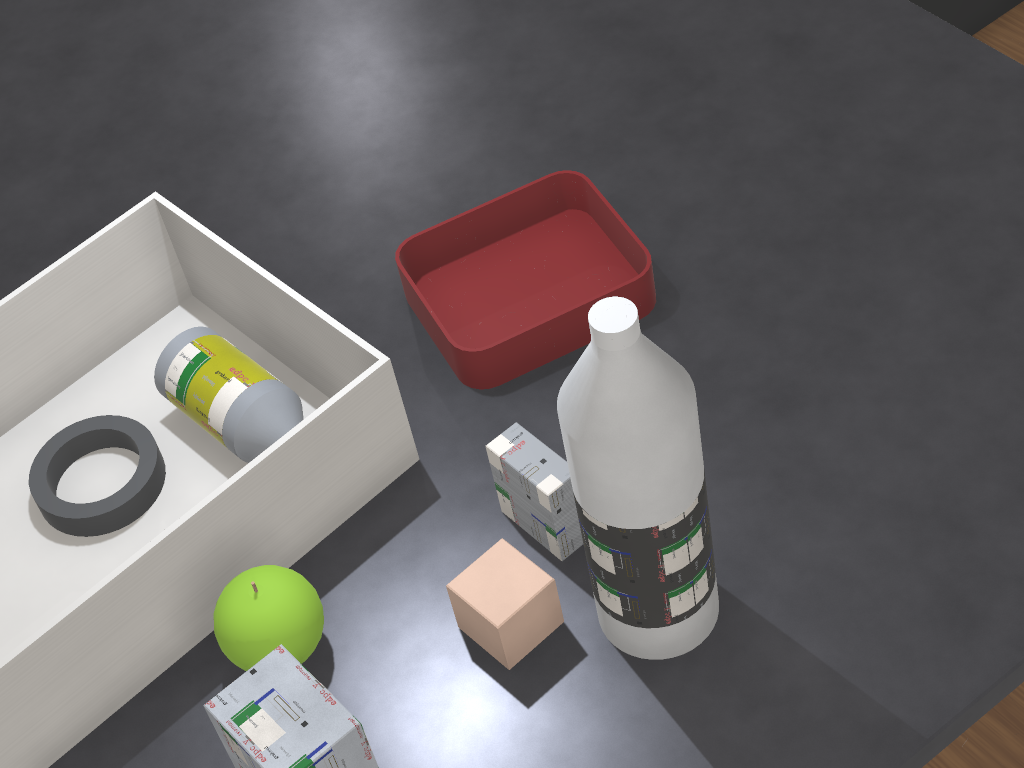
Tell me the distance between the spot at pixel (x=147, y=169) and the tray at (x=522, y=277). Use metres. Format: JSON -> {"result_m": 0.41}
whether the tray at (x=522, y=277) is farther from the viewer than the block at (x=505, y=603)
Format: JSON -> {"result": true}
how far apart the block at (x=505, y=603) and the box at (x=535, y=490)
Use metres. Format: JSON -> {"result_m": 0.09}
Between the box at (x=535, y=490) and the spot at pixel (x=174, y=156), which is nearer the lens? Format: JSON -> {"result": "box at (x=535, y=490)"}
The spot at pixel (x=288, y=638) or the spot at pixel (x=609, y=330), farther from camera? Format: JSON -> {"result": "spot at pixel (x=288, y=638)"}
